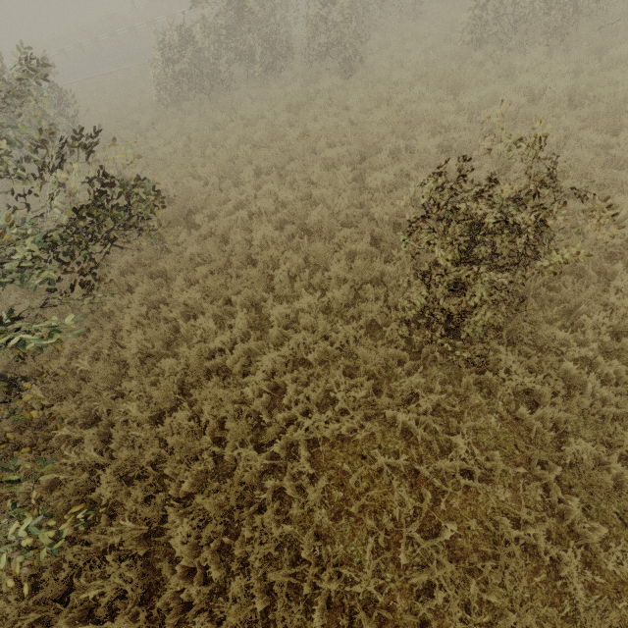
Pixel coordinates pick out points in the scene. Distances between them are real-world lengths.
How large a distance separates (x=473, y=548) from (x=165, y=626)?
404 cm

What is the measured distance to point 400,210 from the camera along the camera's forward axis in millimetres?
7133

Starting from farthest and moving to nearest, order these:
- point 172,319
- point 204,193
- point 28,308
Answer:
point 204,193, point 172,319, point 28,308

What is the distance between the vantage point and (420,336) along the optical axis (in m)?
4.87

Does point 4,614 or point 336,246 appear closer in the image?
point 4,614

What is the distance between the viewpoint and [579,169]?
6.09 meters

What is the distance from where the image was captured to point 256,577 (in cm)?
396

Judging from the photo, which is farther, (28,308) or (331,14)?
(331,14)

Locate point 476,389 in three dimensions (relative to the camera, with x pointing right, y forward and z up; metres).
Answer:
(2.48, 4.80, -1.15)

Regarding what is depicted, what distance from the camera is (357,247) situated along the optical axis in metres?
6.63

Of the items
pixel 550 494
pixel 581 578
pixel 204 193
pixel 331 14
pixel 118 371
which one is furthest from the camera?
pixel 331 14

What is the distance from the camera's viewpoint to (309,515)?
437 cm

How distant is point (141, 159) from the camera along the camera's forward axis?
1216 centimetres

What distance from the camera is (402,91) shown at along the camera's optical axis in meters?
10.2

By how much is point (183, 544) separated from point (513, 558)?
4.14m

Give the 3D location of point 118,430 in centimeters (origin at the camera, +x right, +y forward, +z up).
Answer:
(-347, 557, -206)

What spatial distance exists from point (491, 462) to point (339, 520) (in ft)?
7.01

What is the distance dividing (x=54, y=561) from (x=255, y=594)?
127 inches

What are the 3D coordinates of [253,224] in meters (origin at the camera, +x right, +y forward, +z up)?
(-1.43, 7.43, 2.13)

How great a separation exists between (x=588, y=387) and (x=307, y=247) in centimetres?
547

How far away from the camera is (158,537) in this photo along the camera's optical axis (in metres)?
4.67

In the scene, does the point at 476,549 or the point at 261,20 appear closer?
the point at 476,549

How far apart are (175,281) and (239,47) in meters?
10.9
